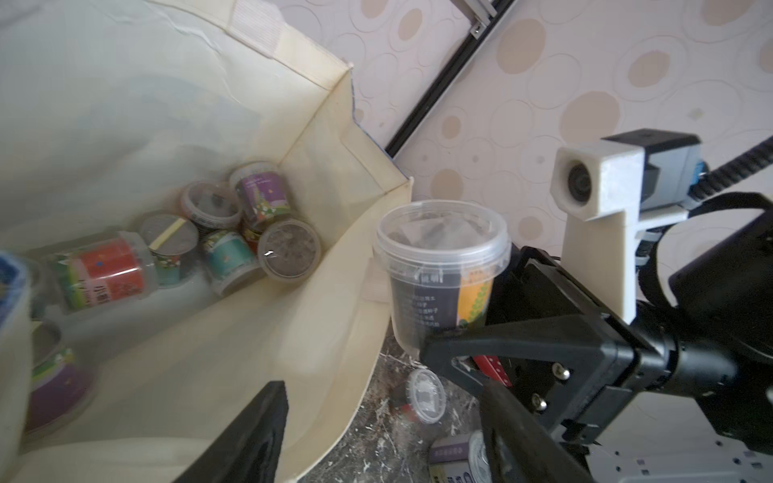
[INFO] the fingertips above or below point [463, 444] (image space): above
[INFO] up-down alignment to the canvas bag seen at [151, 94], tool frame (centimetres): up by 8.9
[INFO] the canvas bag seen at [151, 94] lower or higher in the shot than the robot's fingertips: higher
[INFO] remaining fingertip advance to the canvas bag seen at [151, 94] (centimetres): 18.3
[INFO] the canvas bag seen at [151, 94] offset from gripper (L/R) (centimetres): left by 18.8
